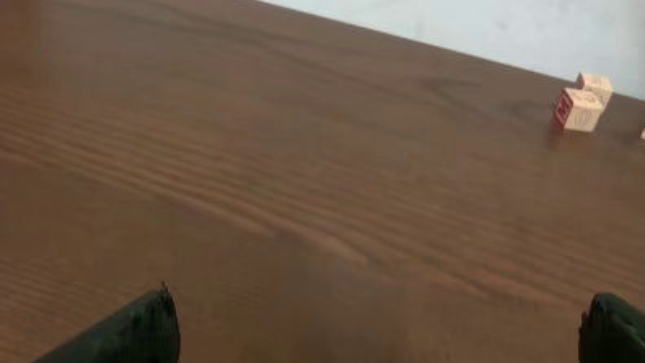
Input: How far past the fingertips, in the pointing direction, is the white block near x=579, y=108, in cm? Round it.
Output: Roughly 38 cm
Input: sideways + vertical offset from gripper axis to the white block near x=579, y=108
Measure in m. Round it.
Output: 0.18 m to the right, 0.13 m down
